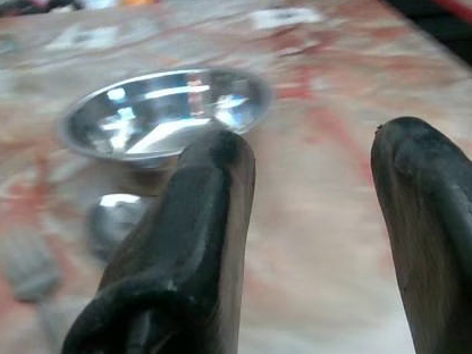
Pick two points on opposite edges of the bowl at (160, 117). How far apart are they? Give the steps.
Actual size ≈ 15.1 cm
Endpoints: (73, 147), (262, 84)
Size in pixels = sqrt((262 - 73)^2 + (147 - 84)^2) = 199 px
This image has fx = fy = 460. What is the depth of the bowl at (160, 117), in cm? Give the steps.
Distance = focal length * actual size / size in pixels = 460 * 15.1 / 199 = 34.9 cm
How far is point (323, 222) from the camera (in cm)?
29.3
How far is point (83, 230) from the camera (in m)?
0.30
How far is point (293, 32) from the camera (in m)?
0.74
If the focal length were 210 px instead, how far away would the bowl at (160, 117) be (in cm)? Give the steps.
Distance = focal length * actual size / size in pixels = 210 * 15.1 / 199 = 15.9 cm
